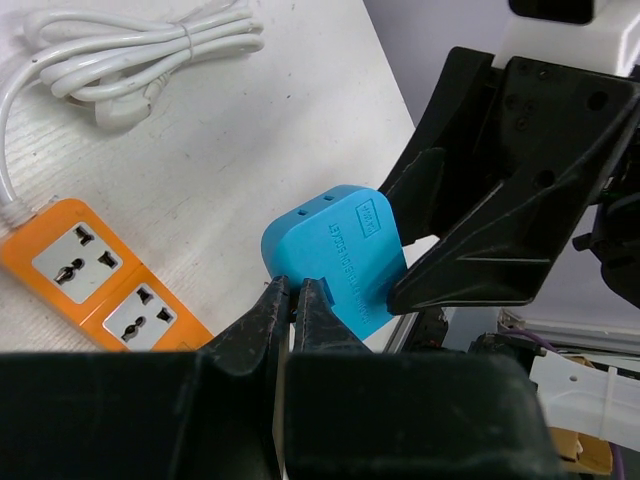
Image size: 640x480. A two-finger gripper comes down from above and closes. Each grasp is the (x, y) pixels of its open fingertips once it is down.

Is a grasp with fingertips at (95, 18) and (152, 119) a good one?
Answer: Yes

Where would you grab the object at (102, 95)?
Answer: [[102, 31], [142, 110]]

